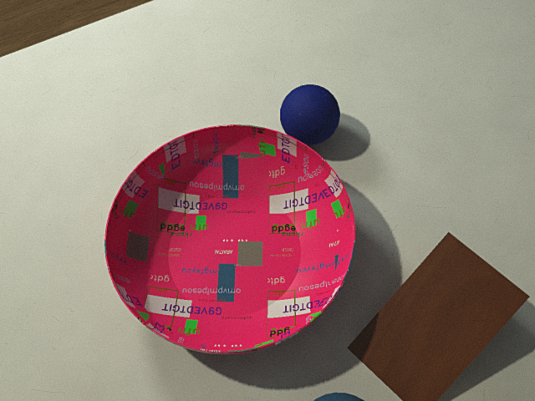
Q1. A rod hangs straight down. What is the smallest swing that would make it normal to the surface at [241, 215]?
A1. About 0°

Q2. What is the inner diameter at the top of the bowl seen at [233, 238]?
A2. About 20 cm

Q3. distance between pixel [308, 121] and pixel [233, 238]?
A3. About 12 cm

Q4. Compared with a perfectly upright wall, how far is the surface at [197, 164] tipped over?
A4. About 47°

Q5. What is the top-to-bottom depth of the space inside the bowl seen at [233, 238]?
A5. About 5 cm

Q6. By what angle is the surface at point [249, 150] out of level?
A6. About 51°

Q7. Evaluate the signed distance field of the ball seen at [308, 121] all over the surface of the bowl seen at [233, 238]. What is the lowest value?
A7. About 2 cm

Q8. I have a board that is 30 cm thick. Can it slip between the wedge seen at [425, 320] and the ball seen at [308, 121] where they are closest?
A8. Nope

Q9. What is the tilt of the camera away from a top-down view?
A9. About 28°

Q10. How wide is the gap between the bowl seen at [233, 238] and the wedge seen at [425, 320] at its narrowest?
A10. About 4 cm

